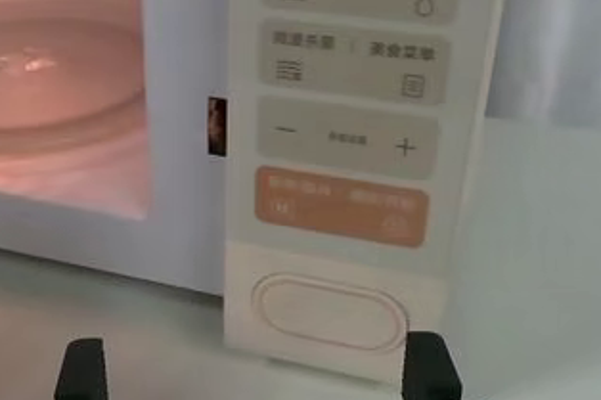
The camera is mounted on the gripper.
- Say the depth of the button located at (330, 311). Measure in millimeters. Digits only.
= 276
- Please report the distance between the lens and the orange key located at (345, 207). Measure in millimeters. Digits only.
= 255
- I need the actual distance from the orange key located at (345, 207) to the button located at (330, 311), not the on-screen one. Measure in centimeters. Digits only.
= 4.6
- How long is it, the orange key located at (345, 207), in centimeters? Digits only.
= 5.7
